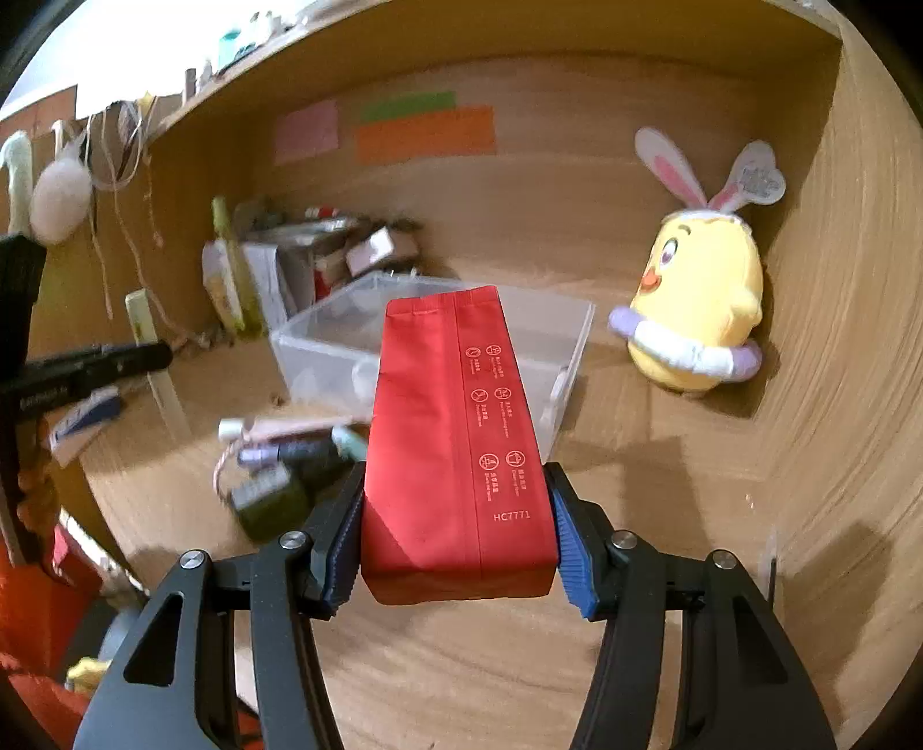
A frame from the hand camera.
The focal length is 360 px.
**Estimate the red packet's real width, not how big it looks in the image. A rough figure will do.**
~2in

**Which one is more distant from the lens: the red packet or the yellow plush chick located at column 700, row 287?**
The yellow plush chick

